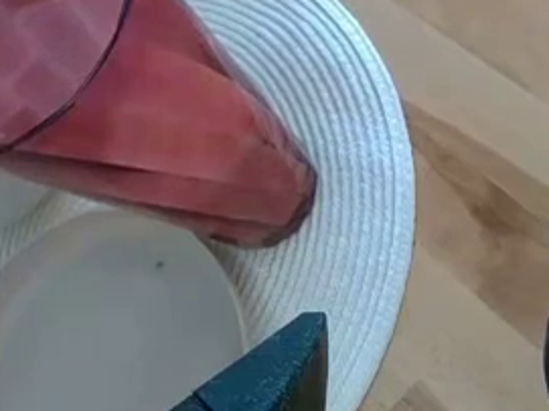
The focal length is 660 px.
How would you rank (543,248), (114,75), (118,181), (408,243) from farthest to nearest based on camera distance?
(408,243) > (543,248) > (118,181) > (114,75)

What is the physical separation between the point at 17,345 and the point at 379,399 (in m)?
0.221

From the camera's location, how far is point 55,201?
0.424 meters

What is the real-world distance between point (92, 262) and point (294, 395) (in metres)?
0.332

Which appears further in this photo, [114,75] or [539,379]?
[539,379]

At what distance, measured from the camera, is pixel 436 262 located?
293 millimetres

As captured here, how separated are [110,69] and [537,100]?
192 mm

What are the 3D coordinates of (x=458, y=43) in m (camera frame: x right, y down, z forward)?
(0.092, -0.081, 0.325)

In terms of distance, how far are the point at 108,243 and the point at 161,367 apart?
83mm

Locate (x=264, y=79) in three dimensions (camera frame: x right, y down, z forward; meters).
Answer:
(-0.004, -0.069, 0.376)

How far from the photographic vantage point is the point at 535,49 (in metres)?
0.304

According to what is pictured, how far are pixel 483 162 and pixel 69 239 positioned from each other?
0.243m

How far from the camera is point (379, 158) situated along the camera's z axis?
0.323 metres

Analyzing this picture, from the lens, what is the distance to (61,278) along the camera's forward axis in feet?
1.316

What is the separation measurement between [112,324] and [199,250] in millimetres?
63

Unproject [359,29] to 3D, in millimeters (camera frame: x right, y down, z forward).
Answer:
(46, -94, 355)

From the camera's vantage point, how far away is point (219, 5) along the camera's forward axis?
1.352ft

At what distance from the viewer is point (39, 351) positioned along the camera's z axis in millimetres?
390

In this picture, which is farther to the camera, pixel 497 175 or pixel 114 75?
pixel 497 175

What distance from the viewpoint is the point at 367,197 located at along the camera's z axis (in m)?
0.320

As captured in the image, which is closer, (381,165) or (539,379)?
(539,379)

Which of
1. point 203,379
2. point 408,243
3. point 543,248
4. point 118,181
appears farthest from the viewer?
point 203,379

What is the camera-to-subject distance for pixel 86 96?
202mm
